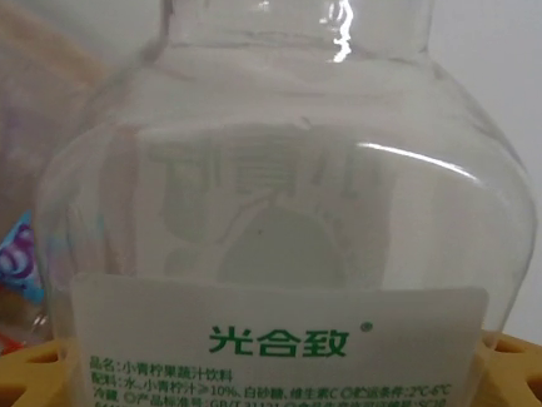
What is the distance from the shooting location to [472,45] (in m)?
0.455

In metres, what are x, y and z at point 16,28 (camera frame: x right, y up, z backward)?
(-0.131, 0.090, -0.244)

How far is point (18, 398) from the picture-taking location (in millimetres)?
69

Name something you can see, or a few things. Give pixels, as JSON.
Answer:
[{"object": "clear bottle", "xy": [289, 244]}]

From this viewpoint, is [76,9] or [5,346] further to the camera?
[76,9]

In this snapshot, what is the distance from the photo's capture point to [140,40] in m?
0.504

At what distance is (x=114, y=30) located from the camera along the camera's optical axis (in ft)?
1.639

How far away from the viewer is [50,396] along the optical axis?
2.68 inches

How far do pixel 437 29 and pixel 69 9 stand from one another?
1.205ft

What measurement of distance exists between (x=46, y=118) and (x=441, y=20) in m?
0.350

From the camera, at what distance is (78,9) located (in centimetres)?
48.9

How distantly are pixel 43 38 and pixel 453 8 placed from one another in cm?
35.1

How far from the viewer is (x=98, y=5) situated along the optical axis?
18.97 inches

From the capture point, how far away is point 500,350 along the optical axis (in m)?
0.082

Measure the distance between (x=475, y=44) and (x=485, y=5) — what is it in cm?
3.6

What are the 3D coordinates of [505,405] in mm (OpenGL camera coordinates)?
(30, -26, -65)
